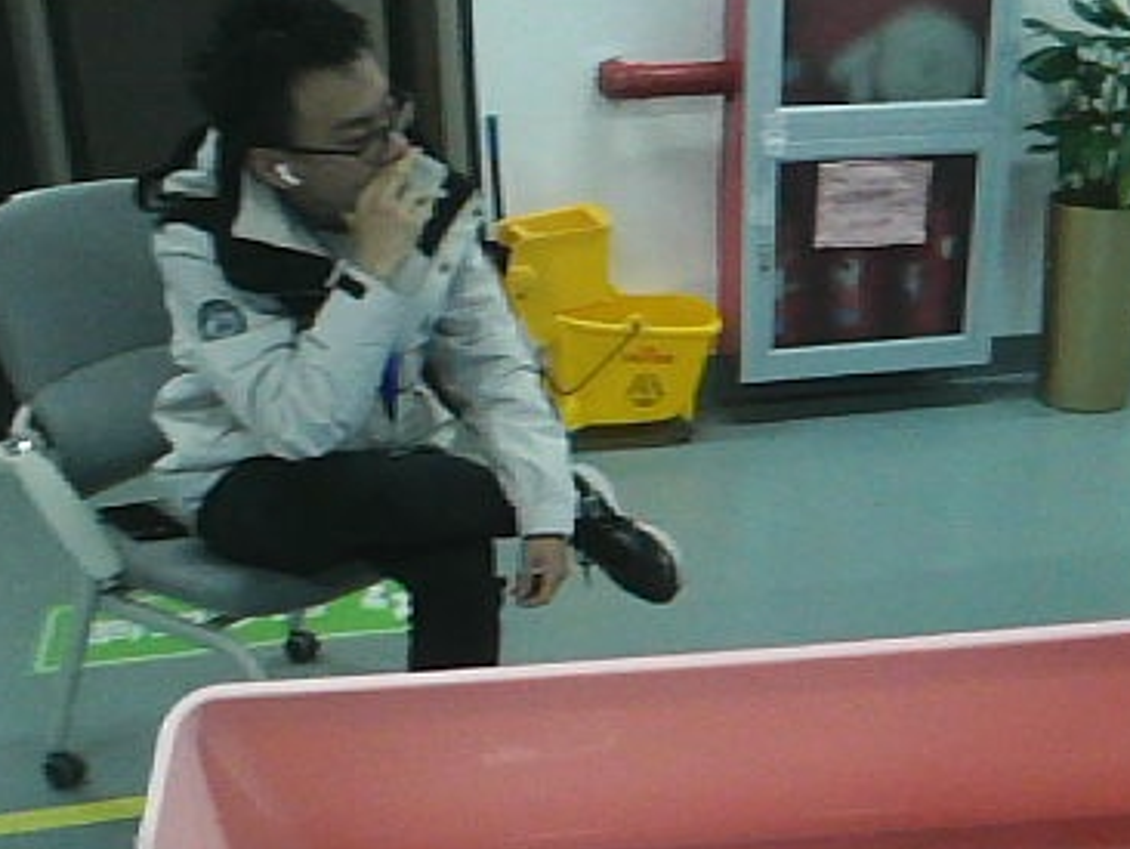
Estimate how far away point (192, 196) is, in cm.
187.1
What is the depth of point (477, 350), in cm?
206.1
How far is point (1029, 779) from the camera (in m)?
0.46
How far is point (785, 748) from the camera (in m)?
0.43
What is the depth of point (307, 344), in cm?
186.8
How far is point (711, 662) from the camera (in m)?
0.40
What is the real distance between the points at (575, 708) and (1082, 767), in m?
0.15
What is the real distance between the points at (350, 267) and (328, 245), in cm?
6.2
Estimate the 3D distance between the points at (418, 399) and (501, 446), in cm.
13.5
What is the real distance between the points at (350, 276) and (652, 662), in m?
1.58
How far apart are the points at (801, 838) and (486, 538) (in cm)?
157.3
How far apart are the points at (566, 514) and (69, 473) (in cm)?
71.9
